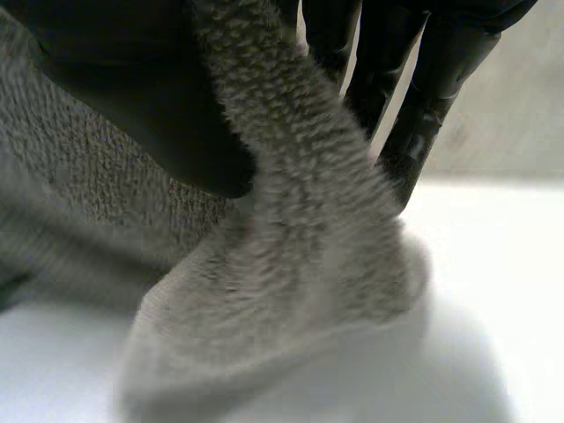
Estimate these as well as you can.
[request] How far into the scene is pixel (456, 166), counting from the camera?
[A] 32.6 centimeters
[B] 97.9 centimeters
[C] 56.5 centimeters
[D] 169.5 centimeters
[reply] [C]
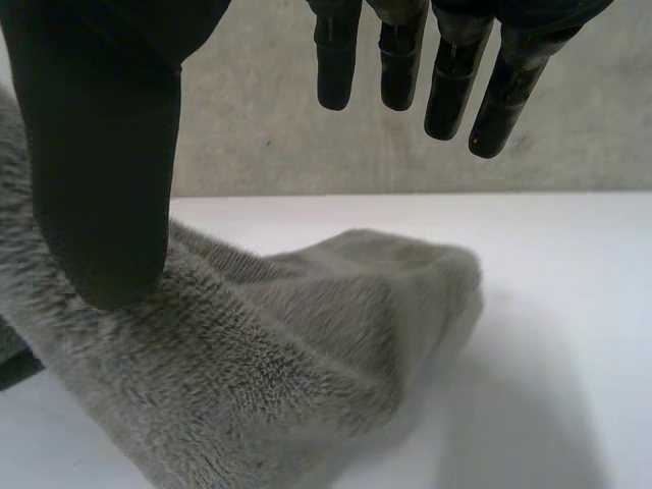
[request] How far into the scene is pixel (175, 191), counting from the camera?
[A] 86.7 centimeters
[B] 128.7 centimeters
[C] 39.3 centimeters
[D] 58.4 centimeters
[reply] [A]
